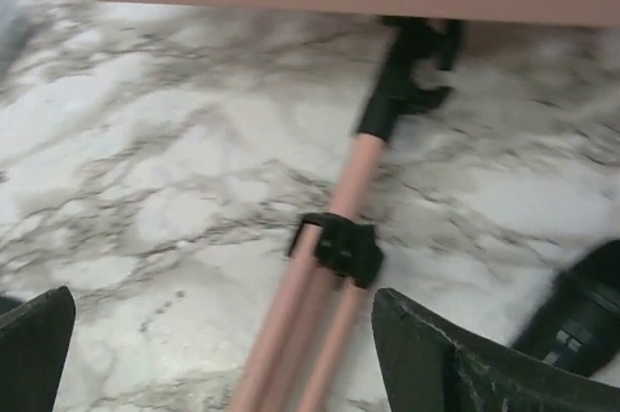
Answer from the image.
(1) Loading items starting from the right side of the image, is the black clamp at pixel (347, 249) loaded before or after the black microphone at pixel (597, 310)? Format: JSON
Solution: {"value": "after"}
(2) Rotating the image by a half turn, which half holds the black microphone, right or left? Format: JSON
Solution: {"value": "left"}
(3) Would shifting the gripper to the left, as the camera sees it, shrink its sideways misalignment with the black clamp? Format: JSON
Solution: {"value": "no"}
